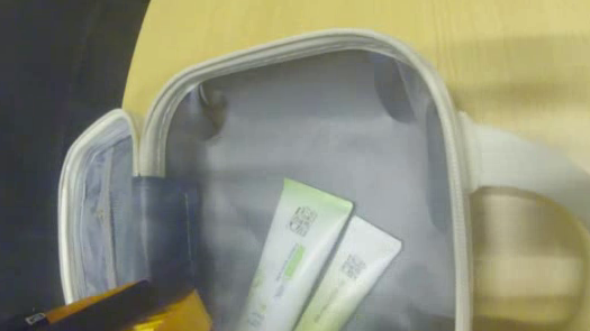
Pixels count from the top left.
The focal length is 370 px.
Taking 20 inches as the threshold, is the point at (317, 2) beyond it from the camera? No
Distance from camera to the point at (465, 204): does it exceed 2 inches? Yes
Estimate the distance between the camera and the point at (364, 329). 5.4 inches
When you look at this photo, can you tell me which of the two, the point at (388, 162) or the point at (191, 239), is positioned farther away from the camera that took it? The point at (191, 239)
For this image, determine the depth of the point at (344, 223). 5.8 inches
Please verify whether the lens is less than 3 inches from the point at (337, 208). No
